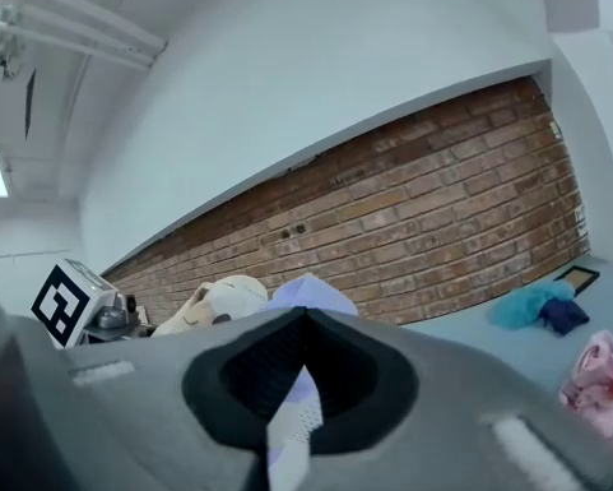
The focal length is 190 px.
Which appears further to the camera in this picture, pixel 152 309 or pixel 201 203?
pixel 152 309

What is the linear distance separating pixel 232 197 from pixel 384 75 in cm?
70.3

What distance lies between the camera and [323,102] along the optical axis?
0.480 metres

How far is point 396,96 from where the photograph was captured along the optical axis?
0.401 m

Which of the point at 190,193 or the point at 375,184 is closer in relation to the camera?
the point at 375,184

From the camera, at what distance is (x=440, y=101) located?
0.417 meters

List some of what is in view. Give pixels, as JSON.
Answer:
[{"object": "lavender garment", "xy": [289, 429]}]

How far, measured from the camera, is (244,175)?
631 mm

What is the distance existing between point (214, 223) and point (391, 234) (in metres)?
0.803

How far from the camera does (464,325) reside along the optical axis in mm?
488

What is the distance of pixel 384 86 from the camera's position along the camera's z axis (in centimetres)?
40.6

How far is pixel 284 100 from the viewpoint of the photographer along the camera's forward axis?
20.57 inches

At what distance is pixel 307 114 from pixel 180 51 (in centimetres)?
114.8

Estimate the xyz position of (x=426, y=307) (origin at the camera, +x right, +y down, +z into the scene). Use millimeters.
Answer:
(409, 225, 605)

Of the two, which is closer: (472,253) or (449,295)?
(472,253)

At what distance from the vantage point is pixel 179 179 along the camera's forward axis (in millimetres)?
786

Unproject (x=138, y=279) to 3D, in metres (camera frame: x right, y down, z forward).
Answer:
(-1.527, 0.374, 1.437)

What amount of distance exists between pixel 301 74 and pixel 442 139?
20.33 inches
